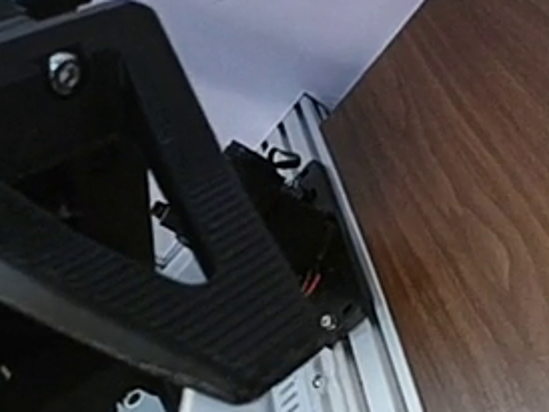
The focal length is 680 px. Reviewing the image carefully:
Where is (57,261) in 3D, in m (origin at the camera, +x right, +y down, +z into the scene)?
(-0.028, 0.007, 0.086)

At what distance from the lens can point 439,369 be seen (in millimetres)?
425

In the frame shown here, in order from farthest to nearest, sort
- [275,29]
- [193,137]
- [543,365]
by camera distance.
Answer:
1. [275,29]
2. [543,365]
3. [193,137]

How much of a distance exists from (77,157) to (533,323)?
1.097 feet

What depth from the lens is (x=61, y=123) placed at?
0.366ft

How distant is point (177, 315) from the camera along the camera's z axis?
8.5 cm

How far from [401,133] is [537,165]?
0.16m

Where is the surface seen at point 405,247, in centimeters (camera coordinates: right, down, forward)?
(9.9, 3.1, 50.6)

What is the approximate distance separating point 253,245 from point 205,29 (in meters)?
0.61

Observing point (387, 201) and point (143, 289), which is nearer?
point (143, 289)

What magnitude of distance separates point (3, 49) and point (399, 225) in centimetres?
44.6

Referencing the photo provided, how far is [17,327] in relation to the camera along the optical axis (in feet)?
0.47

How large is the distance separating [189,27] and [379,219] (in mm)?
283

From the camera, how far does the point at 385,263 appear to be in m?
0.52

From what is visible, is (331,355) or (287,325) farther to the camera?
(331,355)

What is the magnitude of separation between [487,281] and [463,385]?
0.07 metres

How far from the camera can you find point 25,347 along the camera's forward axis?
0.15 m

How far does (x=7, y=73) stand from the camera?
10.4 cm

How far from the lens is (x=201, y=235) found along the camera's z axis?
3.73 inches

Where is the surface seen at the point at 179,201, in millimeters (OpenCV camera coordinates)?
(-14, -1, 100)

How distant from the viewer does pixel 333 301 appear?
1.745 feet

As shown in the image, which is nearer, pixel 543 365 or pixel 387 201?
pixel 543 365

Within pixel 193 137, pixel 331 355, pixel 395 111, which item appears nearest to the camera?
pixel 193 137
